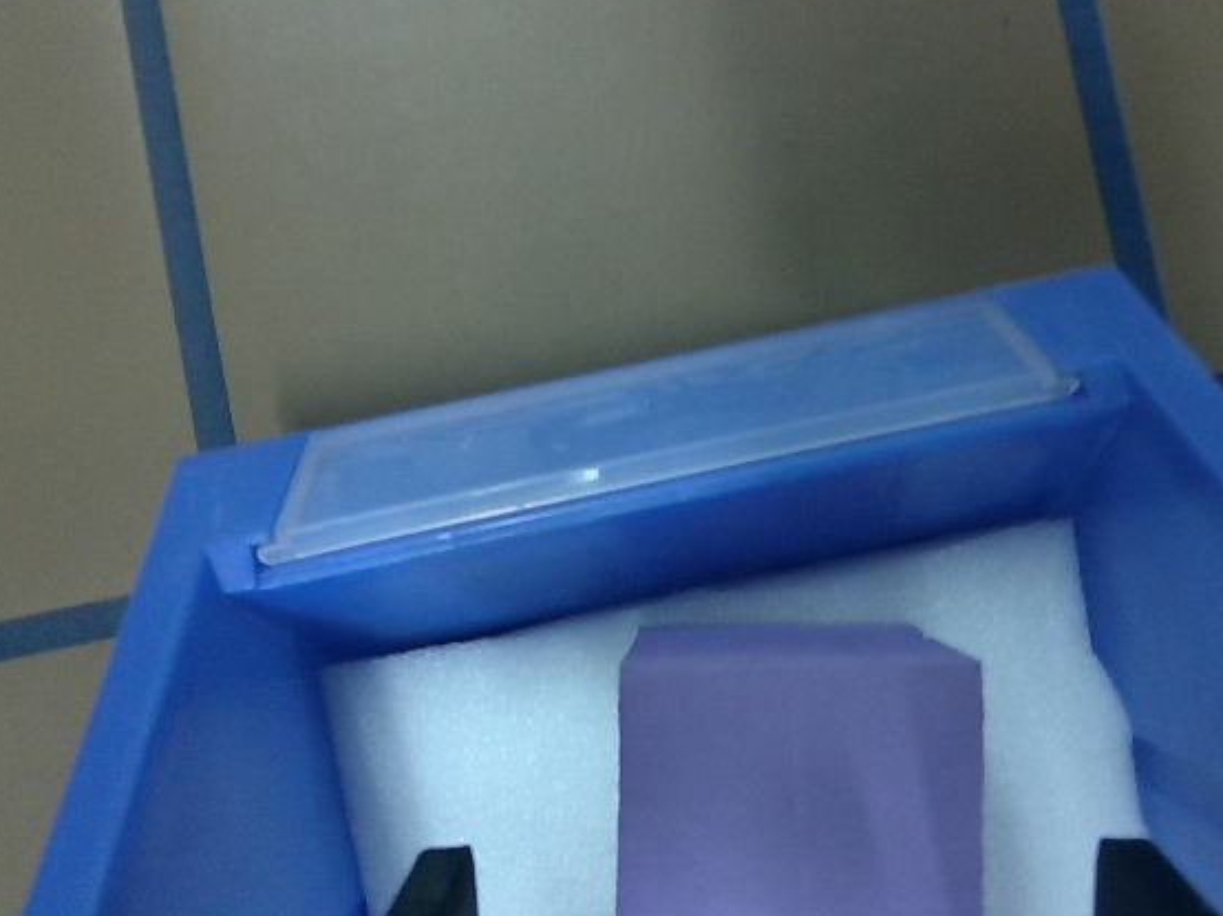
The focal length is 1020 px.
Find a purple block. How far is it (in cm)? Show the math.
Position in the image: (804, 760)
Edge pixels: (621, 827), (981, 827)
Apparent size = 981 − 621 = 360 px
Real size ≈ 5.7 cm
Distance = focal length × real size ÷ apparent size = 1020 × 5.7 ÷ 360 = 16.1 cm
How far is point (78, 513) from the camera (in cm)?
26.1
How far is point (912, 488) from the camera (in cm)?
20.5
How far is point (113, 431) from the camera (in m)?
0.261
